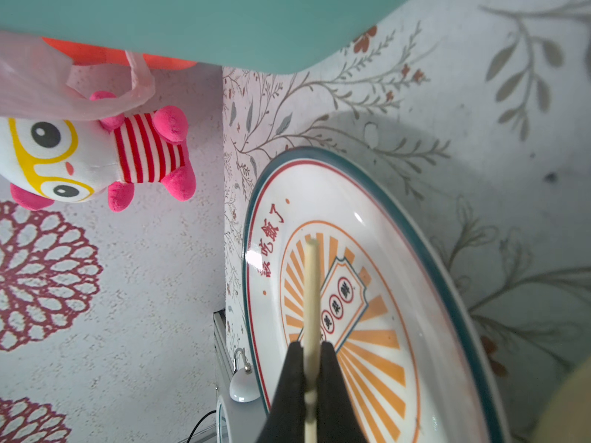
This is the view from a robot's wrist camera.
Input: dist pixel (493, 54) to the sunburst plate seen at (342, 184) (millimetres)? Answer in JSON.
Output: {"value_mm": 60}
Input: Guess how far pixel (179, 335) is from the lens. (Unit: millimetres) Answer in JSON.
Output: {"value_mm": 509}
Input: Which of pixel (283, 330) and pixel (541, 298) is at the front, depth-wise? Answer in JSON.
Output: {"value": "pixel (541, 298)"}
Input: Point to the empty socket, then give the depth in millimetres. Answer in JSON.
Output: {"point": null, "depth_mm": null}
